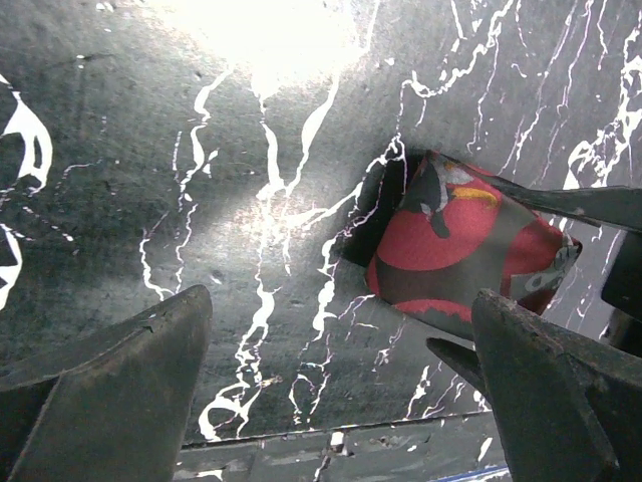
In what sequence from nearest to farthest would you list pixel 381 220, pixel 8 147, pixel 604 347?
pixel 604 347, pixel 8 147, pixel 381 220

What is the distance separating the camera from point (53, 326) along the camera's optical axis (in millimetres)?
177

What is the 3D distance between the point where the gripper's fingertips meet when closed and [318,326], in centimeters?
8.9

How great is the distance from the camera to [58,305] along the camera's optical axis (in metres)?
0.175

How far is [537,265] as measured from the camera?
19.2 centimetres

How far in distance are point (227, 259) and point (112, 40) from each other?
3.70 inches

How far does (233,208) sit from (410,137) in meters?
0.095

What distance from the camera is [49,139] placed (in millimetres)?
154

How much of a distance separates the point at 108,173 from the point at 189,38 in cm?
5.7

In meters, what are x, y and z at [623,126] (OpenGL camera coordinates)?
(0.210, 0.080, -0.287)

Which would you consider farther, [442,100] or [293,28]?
[442,100]

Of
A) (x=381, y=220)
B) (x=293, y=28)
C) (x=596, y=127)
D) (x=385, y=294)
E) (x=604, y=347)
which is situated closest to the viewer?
(x=604, y=347)

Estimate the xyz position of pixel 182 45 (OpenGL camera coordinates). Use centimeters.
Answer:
(-5.0, 7.1, -16.0)

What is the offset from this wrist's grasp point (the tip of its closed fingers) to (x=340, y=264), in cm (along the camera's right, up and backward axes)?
(0.4, 0.7, -7.6)

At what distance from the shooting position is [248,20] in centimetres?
16.6

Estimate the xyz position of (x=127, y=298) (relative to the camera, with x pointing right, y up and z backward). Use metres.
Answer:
(-0.080, -0.024, -0.185)

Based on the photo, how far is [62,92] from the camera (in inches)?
5.94

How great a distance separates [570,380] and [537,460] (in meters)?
0.028

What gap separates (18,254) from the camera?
0.533ft

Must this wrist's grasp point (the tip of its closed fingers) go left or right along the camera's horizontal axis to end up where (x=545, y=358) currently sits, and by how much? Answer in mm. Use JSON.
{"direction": "right", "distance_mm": 43}

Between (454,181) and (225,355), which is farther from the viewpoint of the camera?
(225,355)

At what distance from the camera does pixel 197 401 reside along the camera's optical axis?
218mm

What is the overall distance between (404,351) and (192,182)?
0.169 meters

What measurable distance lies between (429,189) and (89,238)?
139mm

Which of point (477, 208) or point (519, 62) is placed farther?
point (519, 62)

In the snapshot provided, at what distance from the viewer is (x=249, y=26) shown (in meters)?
0.167

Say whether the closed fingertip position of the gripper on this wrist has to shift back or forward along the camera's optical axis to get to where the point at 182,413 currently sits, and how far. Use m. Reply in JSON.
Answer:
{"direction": "back", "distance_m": 0.024}
